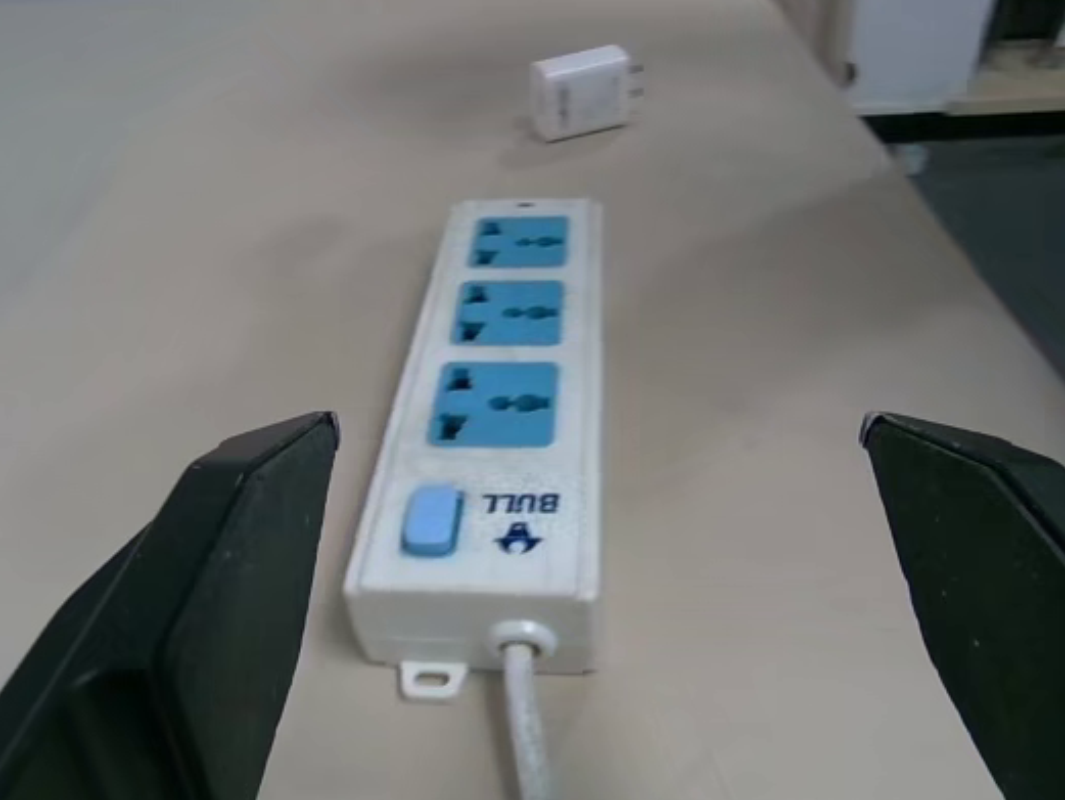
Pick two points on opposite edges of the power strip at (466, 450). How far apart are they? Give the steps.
Physical span: about 5.0 cm
Opposite edges: (383, 450), (599, 450)
Span in pixels = 599 - 383 = 216 px
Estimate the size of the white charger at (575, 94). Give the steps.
Physical span: about 5.1 cm
Opposite edges: (533, 104), (636, 80)
Span in pixels = sqrt((636 - 533)^2 + (104 - 80)^2) = 106 px
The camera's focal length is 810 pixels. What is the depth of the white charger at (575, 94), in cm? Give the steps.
Distance = focal length * physical span / span in pixels = 810 * 5.1 / 106 = 39.0 cm
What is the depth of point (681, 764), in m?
0.165
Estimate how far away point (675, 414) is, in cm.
24.3
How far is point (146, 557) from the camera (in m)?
0.067
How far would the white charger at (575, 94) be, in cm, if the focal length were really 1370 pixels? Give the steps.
Distance = focal length * physical span / span in pixels = 1370 * 5.1 / 106 = 65.9 cm
